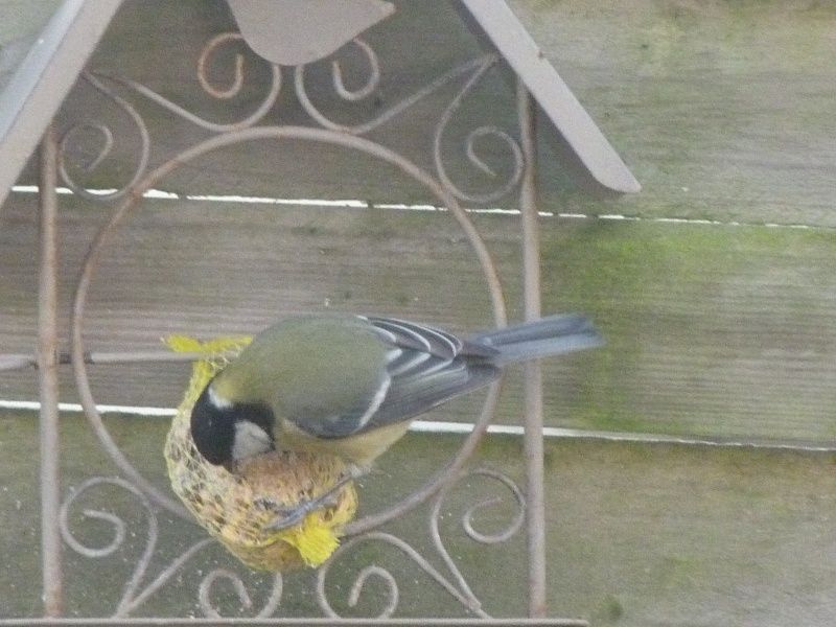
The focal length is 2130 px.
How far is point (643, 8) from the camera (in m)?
0.701
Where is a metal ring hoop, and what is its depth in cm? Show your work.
Position in the image: (280, 135)
Endpoints: (76, 292), (506, 317)
Size in the image = √((506 - 76)² + (317 - 292)²) = 431 px
Physical size ≈ 13.2 cm
Distance from the camera = focal length · physical size / size in the image = 2130 · 13.2 / 431 = 65.2 cm
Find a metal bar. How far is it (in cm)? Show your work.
Position in the image: (533, 367)
Endpoints: (520, 83), (537, 613)
Size in the image = √((537 - 520)² + (613 - 83)²) = 530 px
Physical size ≈ 16.3 cm
Distance from the camera = focal length · physical size / size in the image = 2130 · 16.3 / 530 = 65.5 cm
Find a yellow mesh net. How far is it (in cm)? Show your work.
Position in the image: (253, 483)
Endpoints: (167, 339), (318, 564)
Size in the image = √((318 - 167)² + (564 - 339)²) = 271 px
Physical size ≈ 8.1 cm
Distance from the camera = focal length · physical size / size in the image = 2130 · 8.1 / 271 = 63.7 cm
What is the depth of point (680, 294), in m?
0.701
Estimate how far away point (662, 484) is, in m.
0.707
